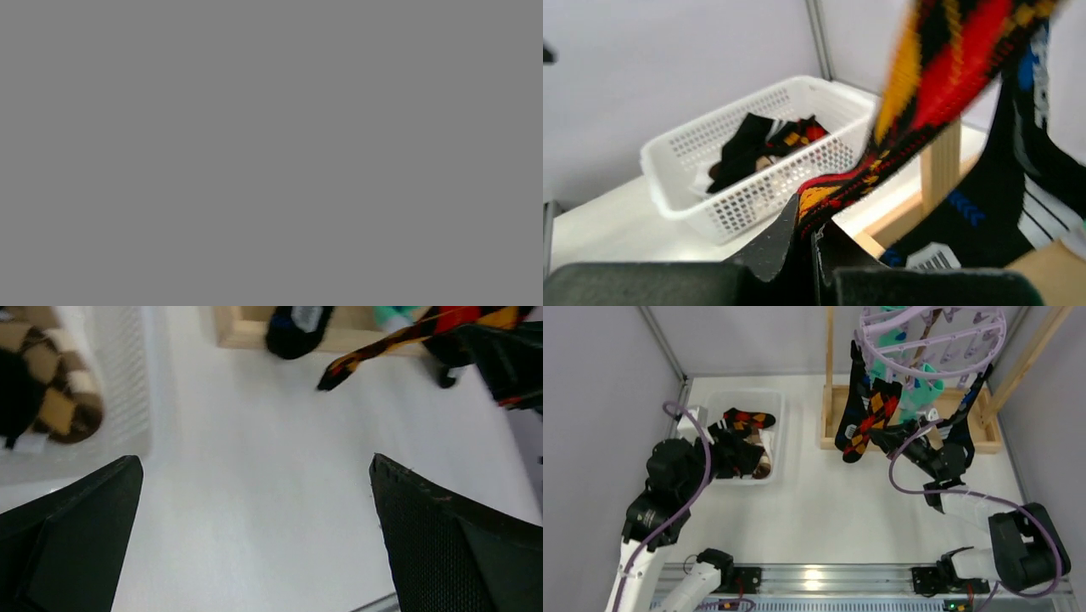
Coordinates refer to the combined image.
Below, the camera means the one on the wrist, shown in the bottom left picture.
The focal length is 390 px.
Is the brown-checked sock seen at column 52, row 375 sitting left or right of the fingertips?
Left, no doubt.
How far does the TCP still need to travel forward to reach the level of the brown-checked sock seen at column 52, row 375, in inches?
Approximately 7.9 inches.
